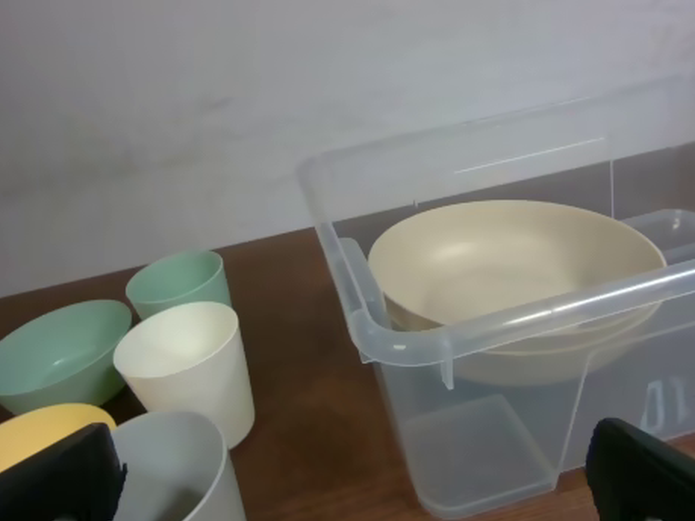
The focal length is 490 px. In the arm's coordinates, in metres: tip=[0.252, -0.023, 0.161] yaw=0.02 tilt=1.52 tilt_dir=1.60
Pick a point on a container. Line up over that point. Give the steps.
Container: pixel (556, 309)
Spot straight below the gripper: below the image
Error right in the image ≈ 0.069 m
Error up in the image ≈ 0.084 m
Image right, in the arm's axes = (cos(yaw), sin(yaw)) = (cos(0.02), sin(0.02)) = (1.000, 0.020)
Image up, in the arm's axes = (-sin(yaw), cos(yaw)) = (-0.020, 1.000)
Move = error right × image right + error up × image up = 0.069 × (1.000, 0.020) + 0.084 × (-0.020, 1.000) = (0.067, 0.085) m
New position = tip + move = (0.252, -0.023) + (0.067, 0.085) = (0.319, 0.062) m
Length of the move = √(0.067² + 0.085²) = 0.108 m
Lined up already (within 0.02 m)? 0.108 ≥ 0.02, so no
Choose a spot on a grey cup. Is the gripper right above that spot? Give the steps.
Grey cup: pixel (183, 485)
Spot straight below the gripper: below the image
Error right in the image ≈ -0.113 m
Error up in the image ≈ 0.103 m
Image right, in the arm's axes = (cos(yaw), sin(yaw)) = (cos(0.02), sin(0.02)) = (1.000, 0.020)
Image up, in the arm's axes = (-sin(yaw), cos(yaw)) = (-0.020, 1.000)
Move = error right × image right + error up × image up = -0.113 × (1.000, 0.020) + 0.103 × (-0.020, 1.000) = (-0.115, 0.101) m
New position = tip + move = (0.252, -0.023) + (-0.115, 0.101) = (0.137, 0.078) m
Length of the move = √((-0.115)² + 0.101²) = 0.153 m
Lined up (within 0.02 m)? 0.153 ≥ 0.02, so no
